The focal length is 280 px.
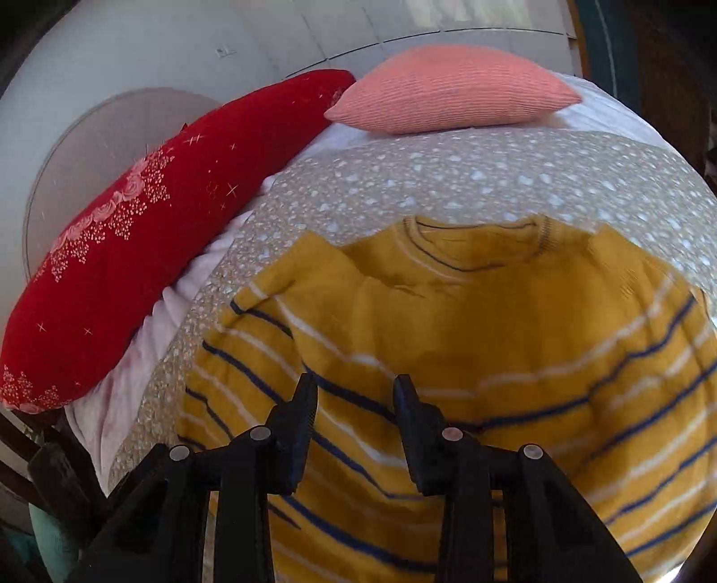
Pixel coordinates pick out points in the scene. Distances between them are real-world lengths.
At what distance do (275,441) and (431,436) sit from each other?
50mm

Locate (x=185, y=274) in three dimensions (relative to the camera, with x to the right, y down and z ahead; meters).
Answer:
(-0.291, -0.061, 0.412)

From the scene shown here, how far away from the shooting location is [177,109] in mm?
945

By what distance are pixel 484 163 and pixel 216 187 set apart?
0.41 metres

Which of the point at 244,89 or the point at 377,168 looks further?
the point at 244,89

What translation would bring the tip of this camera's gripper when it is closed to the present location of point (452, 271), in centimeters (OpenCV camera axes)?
(7.5, -6.6, 7.3)

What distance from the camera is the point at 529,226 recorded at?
0.631 feet

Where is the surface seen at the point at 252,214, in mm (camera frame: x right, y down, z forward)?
(-169, -160, 421)

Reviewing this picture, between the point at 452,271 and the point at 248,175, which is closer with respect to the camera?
the point at 452,271

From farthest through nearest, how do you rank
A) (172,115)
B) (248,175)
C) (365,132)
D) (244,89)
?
1. (244,89)
2. (172,115)
3. (365,132)
4. (248,175)

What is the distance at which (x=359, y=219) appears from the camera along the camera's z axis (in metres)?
0.30

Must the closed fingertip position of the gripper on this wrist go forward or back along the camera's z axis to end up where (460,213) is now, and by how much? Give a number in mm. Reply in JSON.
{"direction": "forward", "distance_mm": 120}

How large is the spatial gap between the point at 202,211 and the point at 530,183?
473 mm

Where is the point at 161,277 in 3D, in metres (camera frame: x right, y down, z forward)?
(-0.320, -0.053, 0.376)

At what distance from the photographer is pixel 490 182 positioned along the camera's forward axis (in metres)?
0.26

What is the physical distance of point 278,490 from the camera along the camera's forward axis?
0.07 meters

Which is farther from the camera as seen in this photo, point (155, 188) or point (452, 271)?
point (155, 188)

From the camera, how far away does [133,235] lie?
0.31 meters

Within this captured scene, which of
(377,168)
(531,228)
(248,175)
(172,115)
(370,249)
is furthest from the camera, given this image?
(172,115)

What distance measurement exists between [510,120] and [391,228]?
0.31 m

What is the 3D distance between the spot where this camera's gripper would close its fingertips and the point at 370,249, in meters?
0.15

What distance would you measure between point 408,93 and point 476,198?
22.9cm

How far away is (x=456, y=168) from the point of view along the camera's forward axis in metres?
0.29

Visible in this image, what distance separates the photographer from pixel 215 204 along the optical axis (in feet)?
1.32

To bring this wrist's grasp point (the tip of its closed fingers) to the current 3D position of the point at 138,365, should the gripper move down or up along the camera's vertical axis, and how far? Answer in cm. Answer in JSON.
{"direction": "down", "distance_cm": 5.0}

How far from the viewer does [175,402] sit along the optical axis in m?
0.24

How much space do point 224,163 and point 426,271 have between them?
0.41 m
